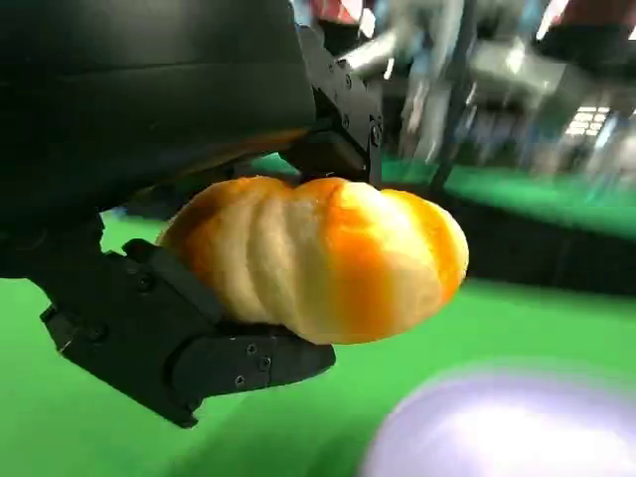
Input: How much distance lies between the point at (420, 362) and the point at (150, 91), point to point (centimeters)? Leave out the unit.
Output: 22.9
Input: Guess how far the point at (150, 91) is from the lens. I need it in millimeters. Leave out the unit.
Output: 62
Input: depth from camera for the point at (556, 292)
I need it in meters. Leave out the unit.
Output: 0.709
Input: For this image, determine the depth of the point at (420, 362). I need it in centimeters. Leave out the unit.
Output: 24.7
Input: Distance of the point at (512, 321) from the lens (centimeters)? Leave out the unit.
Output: 31.9
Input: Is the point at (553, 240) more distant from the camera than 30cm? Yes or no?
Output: Yes.
